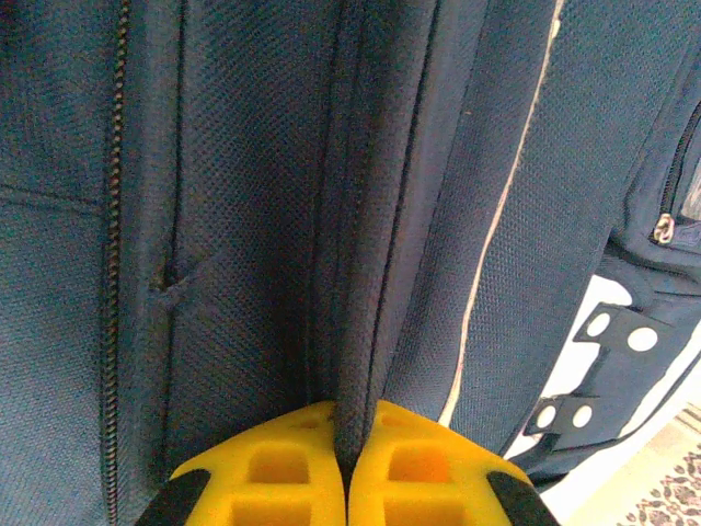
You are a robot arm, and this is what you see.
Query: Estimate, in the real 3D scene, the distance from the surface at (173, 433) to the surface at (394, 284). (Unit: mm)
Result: Around 58mm, point to point.
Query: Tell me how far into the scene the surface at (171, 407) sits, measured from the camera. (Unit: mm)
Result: 89mm from the camera.
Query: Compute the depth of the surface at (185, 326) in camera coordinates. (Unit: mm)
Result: That's 84mm.
